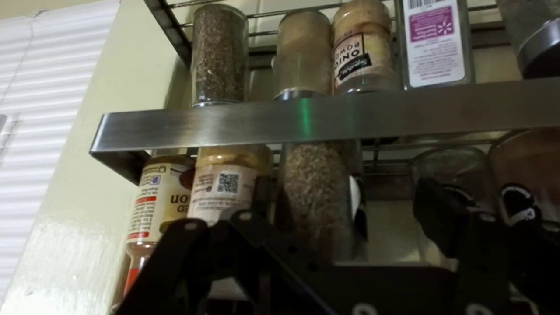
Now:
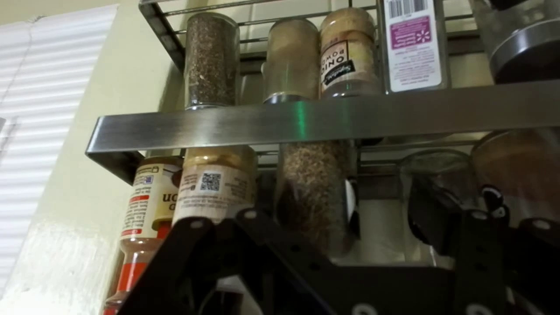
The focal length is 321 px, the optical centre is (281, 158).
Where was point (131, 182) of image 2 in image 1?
[137, 182]
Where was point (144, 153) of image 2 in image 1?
[150, 152]
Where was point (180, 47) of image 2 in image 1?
[187, 41]
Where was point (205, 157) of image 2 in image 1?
[219, 157]
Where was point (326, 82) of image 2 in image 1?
[340, 77]
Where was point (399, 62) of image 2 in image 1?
[419, 55]
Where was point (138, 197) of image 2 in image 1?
[145, 199]
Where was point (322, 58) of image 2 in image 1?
[336, 52]
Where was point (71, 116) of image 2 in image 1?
[73, 112]
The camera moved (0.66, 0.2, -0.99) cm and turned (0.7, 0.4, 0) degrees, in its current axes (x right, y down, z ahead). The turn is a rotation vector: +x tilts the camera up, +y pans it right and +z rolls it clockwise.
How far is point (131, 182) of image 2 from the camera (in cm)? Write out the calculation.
Match in image 1: (137, 182)
Lens distortion: small
With the camera's turn undone = (137, 182) rotated by (-0.7, -0.4, 0) degrees = (134, 186)
Parallax in y = 186 - 182 = 4 px, too small to triangulate
Estimated depth ≈ 21.8 cm
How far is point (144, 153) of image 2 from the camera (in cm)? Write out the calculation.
Match in image 1: (150, 152)
Lens distortion: small
With the camera's turn undone = (150, 152) rotated by (-0.7, -0.4, 0) degrees = (147, 156)
Parallax in x = 147 - 144 = 3 px, too small to triangulate
Estimated depth ≈ 22.2 cm
